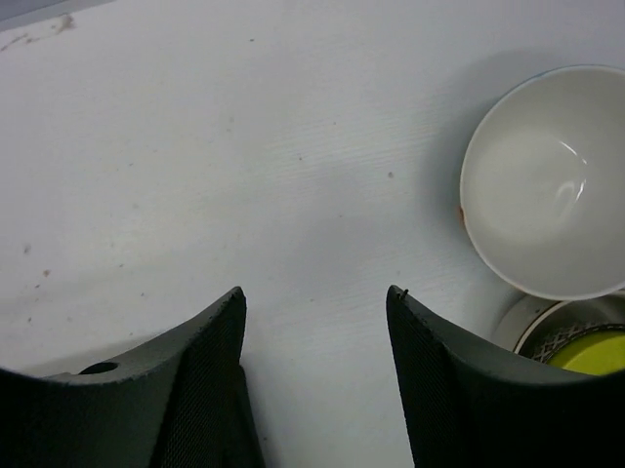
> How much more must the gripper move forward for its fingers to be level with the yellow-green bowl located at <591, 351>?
2.4 centimeters.
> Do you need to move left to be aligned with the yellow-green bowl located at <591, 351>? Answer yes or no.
No.
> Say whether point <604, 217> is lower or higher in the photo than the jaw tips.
Higher.
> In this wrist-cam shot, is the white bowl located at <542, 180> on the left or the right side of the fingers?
Right.
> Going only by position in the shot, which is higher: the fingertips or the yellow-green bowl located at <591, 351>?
The fingertips.
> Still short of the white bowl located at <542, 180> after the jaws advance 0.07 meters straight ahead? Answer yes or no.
Yes.
